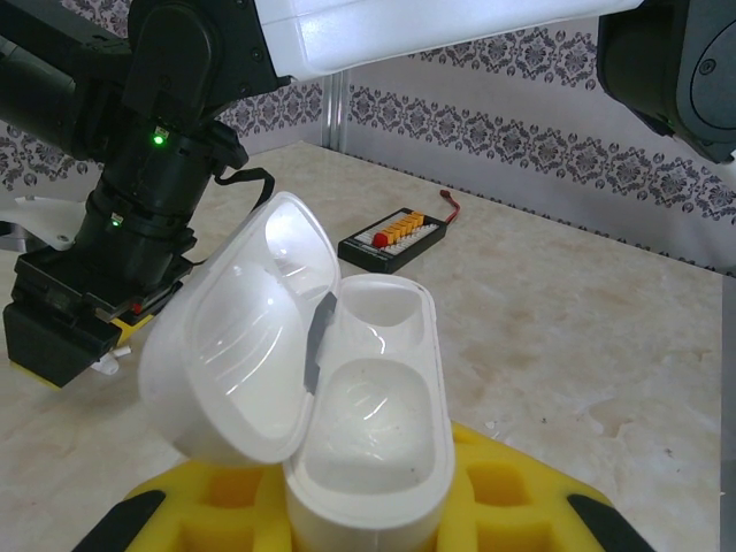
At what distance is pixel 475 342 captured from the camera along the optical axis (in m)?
0.41

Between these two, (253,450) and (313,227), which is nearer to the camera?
(253,450)

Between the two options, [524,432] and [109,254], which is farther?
[524,432]

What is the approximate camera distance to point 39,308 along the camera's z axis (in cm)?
26.9

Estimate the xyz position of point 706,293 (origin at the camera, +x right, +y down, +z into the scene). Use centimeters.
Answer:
(40.2, 1.6, 51.9)

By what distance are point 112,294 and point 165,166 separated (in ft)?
0.27

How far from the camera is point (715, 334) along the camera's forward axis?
17.80 inches

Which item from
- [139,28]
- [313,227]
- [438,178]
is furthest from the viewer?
[438,178]

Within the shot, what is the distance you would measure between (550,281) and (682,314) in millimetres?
138

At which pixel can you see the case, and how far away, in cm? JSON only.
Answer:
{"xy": [362, 403], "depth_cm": 6.6}

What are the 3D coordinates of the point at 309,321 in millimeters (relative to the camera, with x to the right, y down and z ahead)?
(-8, 7, 74)

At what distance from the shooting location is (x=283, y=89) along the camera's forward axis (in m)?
0.80

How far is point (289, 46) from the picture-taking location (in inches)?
8.26

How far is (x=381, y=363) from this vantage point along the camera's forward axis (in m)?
0.07

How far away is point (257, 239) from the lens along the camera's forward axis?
74mm

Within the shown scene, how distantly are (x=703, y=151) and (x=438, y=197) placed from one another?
484mm

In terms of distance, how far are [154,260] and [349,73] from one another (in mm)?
707

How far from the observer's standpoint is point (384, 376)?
0.07m
